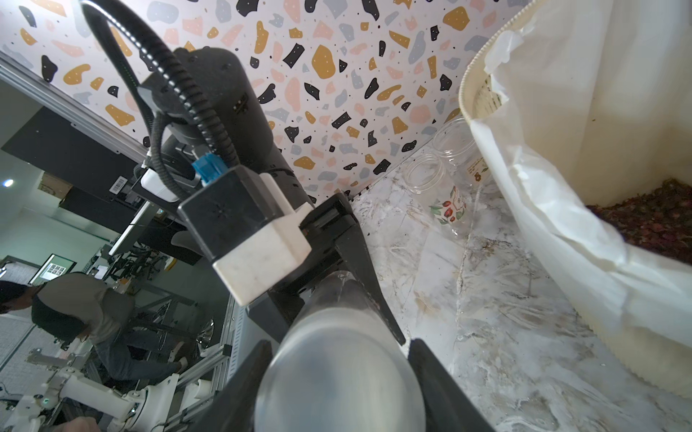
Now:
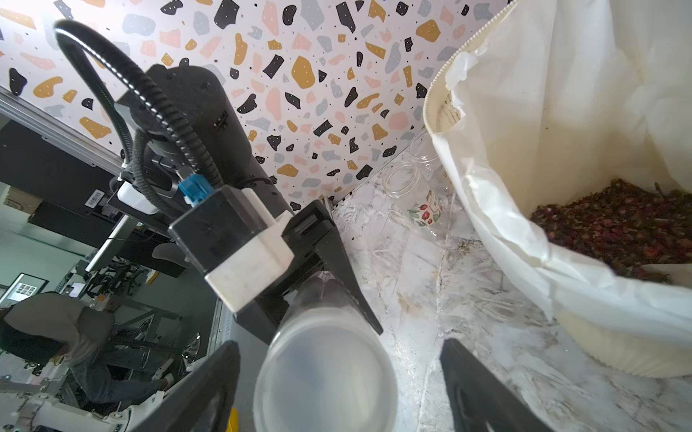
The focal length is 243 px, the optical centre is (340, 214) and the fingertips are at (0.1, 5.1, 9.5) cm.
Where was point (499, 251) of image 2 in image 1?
[556, 252]
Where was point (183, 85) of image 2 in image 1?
[204, 67]
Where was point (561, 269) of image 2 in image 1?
[643, 275]
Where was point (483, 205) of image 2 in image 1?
[536, 198]
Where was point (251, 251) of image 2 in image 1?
[263, 239]
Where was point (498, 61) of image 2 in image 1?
[546, 41]
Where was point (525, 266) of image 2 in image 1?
[593, 269]
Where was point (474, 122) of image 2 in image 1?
[515, 110]
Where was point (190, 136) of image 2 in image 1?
[208, 113]
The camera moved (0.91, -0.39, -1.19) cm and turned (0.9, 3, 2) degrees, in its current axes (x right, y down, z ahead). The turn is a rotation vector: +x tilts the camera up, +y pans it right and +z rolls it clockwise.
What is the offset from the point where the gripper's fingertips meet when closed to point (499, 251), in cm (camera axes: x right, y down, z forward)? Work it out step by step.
Same point in image 1: (556, 252)
Lens distortion: small
With the camera's turn undone = (556, 252) rotated by (-0.9, -3, -2) degrees = (536, 247)
Parallax in x = 536 - 499 = 37 px
Pixels from centre = 536 - 340 = 196 px
Depth = (focal length × move right - pixels from centre × move ahead) / parallax = (243 × 0.91 - 196 × (-1.19)) / 37 = (221.13 - (-233.24)) / 37 = 454.37 / 37 = 12.3 cm
Right of the camera = (x - centre x) × depth / focal length = (499 - 340) × 12.3 / 243 = 8.0 cm
Down from the camera = (y - centre y) × depth / focal length = (251 - 214) × 12.3 / 243 = 1.9 cm
Offset = (right, down, depth) - fingertips = (8.0, 1.9, 12.3) - (0.1, 5.1, 9.5) = (7.9, -3.2, 2.8) cm
Is that point where the fingertips would close? no
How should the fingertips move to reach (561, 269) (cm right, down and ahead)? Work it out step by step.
Same point in image 1: (643, 275)
Lens distortion: small
With the camera's turn undone = (643, 275) rotated by (-0.9, -3, -2) degrees = (615, 265)
Parallax in x = 615 - 561 = 54 px
Pixels from centre = 615 - 340 = 275 px
Depth = (focal length × move right - pixels from centre × move ahead) / parallax = (243 × 0.91 - 275 × (-1.19)) / 54 = (221.13 - (-327.25)) / 54 = 548.38 / 54 = 10.2 cm
Right of the camera ≈ 9.3 cm
Down from the camera ≈ 2.1 cm
Offset = (right, down, depth) - fingertips = (9.3, 2.1, 10.2) - (0.1, 5.1, 9.5) = (9.2, -3.0, 0.7) cm
Is that point where the fingertips would close? no
